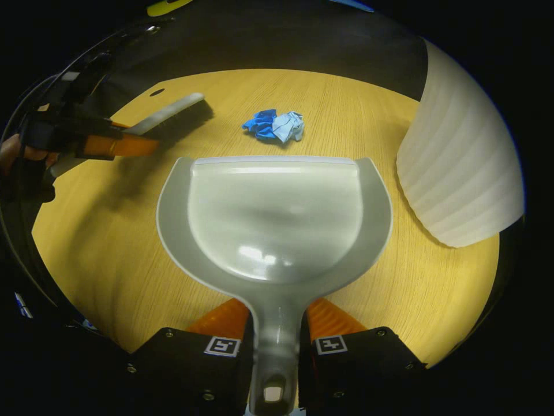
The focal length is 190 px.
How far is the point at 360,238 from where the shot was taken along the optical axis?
152mm

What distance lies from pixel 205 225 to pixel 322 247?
0.11 metres

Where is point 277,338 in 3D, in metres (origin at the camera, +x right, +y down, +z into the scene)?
(0.001, 0.084, 0.085)

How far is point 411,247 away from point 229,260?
199 mm

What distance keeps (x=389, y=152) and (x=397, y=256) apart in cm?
17.7

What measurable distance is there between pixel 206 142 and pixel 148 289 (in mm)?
242

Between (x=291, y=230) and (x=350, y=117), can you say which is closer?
(x=291, y=230)

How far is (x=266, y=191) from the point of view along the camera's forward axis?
17.7cm

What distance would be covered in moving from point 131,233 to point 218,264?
0.15 meters

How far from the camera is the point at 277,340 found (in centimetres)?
8.3

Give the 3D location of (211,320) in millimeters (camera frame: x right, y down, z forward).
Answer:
(-38, 72, 86)

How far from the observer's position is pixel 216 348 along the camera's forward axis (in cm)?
5.7

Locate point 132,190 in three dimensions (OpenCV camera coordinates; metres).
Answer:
(-0.218, -0.036, 0.226)

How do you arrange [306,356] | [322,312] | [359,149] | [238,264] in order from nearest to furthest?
[306,356], [322,312], [238,264], [359,149]

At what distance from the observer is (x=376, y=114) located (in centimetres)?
29.0

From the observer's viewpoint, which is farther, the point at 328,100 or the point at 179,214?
the point at 328,100

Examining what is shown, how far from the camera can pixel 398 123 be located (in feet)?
0.93

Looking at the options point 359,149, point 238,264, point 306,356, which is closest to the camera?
point 306,356

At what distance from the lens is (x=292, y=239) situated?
159 millimetres

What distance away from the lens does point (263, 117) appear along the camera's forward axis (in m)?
0.25

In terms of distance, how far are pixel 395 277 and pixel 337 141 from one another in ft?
0.70

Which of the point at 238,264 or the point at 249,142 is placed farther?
the point at 249,142

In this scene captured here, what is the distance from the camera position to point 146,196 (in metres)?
0.22
